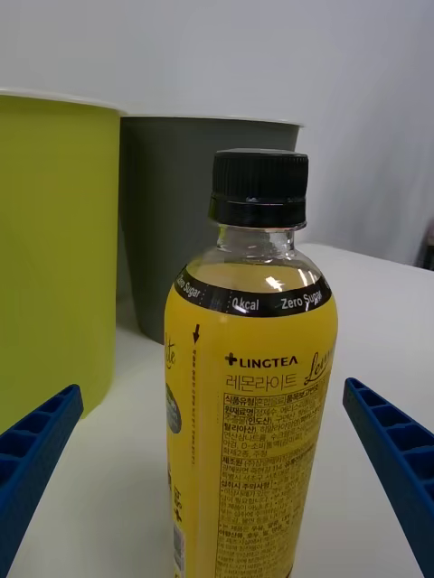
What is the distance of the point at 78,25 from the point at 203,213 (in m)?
0.244

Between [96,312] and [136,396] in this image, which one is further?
[136,396]

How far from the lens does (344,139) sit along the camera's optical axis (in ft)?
2.449

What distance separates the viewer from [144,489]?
22.6cm

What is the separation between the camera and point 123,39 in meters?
0.393

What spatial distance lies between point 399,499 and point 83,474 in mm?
206

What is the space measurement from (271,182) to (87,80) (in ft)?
1.225

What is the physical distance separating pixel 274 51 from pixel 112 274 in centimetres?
47.5

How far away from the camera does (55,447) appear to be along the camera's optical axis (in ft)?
0.405

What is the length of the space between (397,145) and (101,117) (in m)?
0.937

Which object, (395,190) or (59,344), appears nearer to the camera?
(59,344)

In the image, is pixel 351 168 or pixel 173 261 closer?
pixel 173 261

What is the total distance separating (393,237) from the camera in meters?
1.099

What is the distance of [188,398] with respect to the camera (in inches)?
4.65

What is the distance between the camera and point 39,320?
229 millimetres

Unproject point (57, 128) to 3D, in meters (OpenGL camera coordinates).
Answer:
(-0.085, 0.088, -0.190)

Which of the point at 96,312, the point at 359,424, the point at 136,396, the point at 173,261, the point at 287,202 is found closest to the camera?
the point at 287,202

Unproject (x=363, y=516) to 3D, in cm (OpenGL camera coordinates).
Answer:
(9.1, -13.9, -21.6)

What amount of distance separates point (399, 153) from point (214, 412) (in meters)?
1.053

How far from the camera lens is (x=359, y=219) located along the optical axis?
90.8cm

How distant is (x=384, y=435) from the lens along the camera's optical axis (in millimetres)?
111

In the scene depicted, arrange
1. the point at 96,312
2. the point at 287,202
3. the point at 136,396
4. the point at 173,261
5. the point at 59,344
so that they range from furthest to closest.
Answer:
1. the point at 173,261
2. the point at 136,396
3. the point at 96,312
4. the point at 59,344
5. the point at 287,202

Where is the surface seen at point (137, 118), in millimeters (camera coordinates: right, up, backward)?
(-63, 140, -286)
